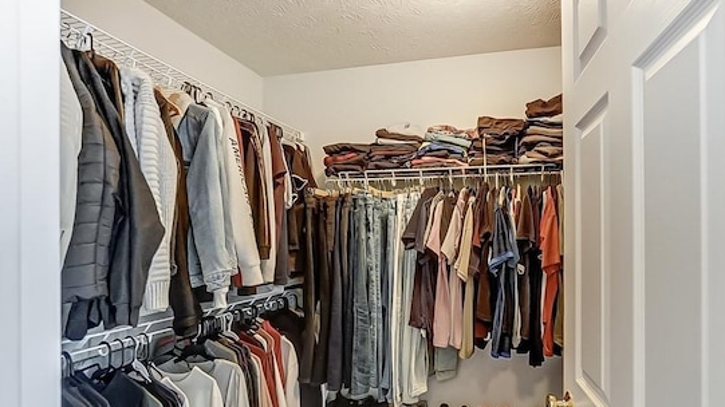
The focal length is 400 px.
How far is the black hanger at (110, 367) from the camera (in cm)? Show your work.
Opposite edges: (108, 342), (98, 382)
Real size ≈ 13.7 cm
Apparent size = √((108 − 98)² + (382 − 342)²) = 41 px
Depth = focal length × real size / apparent size = 400 × 13.7 / 41 = 133.7 cm
